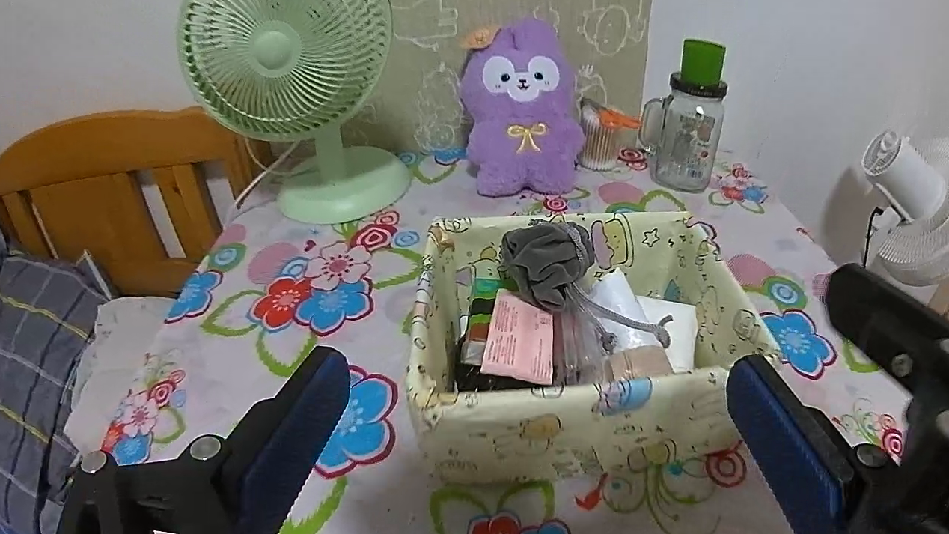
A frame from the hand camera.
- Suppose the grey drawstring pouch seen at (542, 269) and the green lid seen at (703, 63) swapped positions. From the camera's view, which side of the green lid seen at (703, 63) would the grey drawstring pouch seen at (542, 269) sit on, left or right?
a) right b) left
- a) right
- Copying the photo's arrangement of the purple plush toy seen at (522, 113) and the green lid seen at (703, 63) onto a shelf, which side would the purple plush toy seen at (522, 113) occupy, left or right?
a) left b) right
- a) left
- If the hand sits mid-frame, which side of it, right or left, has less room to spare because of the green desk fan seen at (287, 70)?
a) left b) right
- a) left
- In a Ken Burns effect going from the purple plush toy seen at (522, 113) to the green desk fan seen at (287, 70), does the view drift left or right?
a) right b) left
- b) left
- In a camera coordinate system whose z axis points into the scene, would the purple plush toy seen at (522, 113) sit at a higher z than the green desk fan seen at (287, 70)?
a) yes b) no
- a) yes
